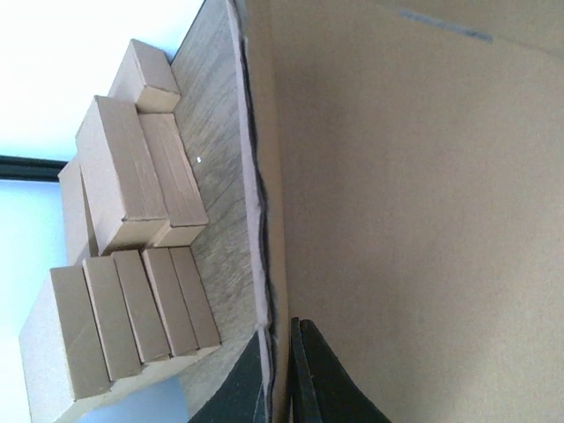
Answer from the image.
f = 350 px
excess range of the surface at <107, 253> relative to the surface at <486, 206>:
19.6 cm
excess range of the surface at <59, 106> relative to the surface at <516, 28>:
31.5 cm
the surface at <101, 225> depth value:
41.4 cm
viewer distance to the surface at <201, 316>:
42.0 cm
